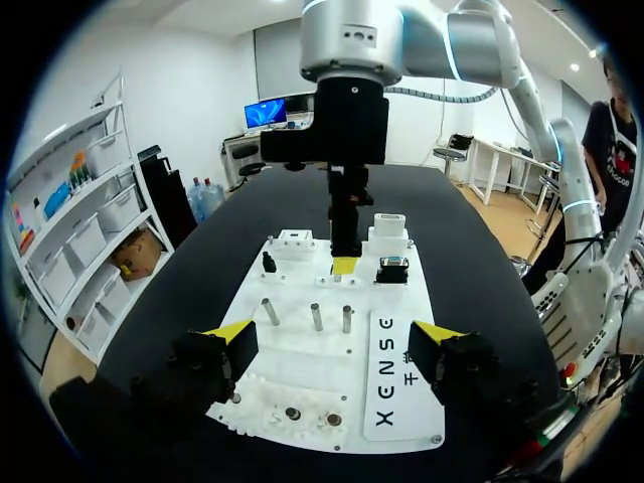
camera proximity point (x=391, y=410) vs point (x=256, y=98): Point (x=391, y=410)
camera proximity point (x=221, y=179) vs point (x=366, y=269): Point (x=366, y=269)
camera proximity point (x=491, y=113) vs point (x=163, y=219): Point (x=163, y=219)
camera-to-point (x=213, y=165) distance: 7ft
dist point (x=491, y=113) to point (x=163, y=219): 13ft
